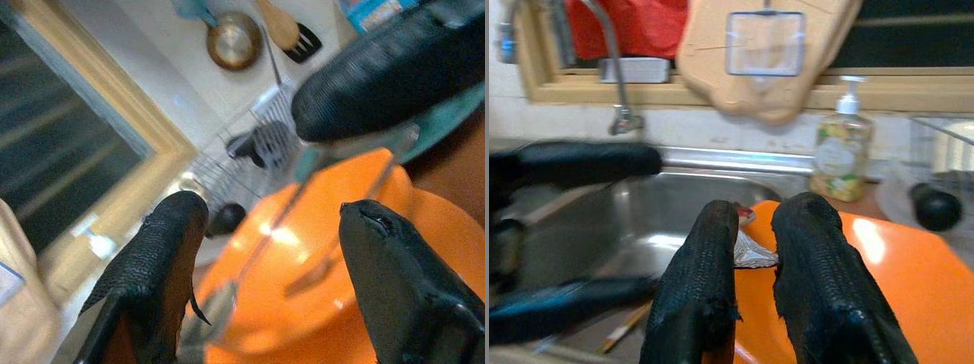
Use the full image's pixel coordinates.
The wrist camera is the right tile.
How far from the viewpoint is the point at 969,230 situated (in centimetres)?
33.8

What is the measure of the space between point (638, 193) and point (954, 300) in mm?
515

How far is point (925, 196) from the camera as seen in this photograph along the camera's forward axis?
13.72 inches

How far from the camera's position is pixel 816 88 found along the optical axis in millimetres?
568

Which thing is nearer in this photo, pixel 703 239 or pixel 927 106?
pixel 703 239

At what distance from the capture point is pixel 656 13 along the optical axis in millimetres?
619

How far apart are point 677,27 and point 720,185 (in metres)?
0.333

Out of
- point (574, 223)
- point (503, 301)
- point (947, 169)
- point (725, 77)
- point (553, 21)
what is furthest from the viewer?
point (553, 21)

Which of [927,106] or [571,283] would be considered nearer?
[571,283]

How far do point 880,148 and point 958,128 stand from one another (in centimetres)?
13.2

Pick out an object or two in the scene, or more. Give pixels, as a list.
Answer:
- silvery metal spoon (752, 248)

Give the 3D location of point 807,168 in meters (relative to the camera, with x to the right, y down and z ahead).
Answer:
(0.143, -0.018, 0.569)

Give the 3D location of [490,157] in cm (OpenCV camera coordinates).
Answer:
(-10.3, -0.9, 13.0)

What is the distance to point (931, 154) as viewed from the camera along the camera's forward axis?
45.9 cm

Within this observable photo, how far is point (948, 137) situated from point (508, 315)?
1.678 feet

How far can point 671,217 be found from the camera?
23.93 inches

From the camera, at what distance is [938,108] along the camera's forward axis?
0.519 meters

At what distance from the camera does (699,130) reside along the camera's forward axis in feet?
2.125
